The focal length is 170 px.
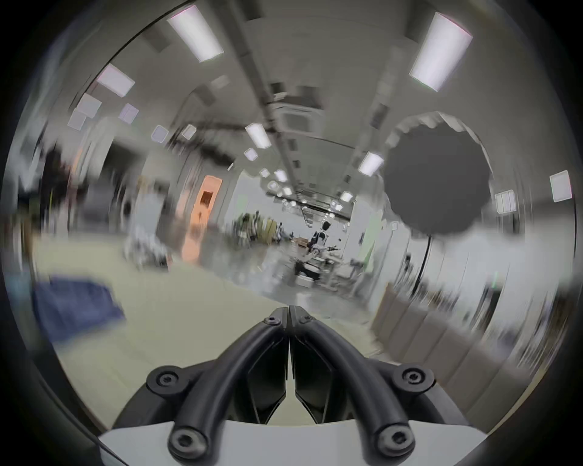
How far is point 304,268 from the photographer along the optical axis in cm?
411.8

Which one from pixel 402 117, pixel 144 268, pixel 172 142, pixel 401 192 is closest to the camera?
pixel 144 268

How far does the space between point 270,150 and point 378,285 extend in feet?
25.879

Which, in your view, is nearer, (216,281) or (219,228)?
(216,281)

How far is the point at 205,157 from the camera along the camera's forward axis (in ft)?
22.901

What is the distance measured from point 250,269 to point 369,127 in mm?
4575

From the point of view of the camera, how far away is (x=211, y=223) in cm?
733.4

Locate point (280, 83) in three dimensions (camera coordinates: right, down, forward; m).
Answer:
(-0.346, -4.564, 3.935)

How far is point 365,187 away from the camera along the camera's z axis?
245.32 inches

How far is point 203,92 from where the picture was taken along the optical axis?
465.3 centimetres

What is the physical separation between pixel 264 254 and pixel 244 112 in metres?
5.641

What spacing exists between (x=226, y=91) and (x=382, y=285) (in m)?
7.473

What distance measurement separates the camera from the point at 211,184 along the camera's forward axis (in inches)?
293.07

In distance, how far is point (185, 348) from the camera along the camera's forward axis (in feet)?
1.352

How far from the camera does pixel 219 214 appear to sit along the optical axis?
736.2 centimetres

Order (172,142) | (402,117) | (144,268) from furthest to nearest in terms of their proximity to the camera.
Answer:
(172,142), (402,117), (144,268)

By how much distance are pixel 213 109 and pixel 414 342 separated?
8717 millimetres

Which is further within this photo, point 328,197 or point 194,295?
point 328,197

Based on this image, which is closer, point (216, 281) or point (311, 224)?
point (216, 281)

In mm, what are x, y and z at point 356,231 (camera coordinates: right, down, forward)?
(2393, -91, 6062)

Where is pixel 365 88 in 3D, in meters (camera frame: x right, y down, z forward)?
(1.960, -3.882, 3.260)

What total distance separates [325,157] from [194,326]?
8.420 m

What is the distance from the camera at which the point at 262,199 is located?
8126 millimetres
